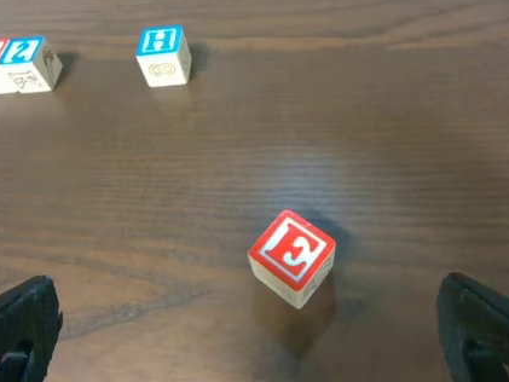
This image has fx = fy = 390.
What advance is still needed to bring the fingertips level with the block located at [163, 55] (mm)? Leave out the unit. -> 204
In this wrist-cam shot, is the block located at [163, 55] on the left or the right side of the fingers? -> left
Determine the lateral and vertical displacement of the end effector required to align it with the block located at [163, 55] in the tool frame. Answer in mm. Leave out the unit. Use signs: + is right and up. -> [-55, 27]
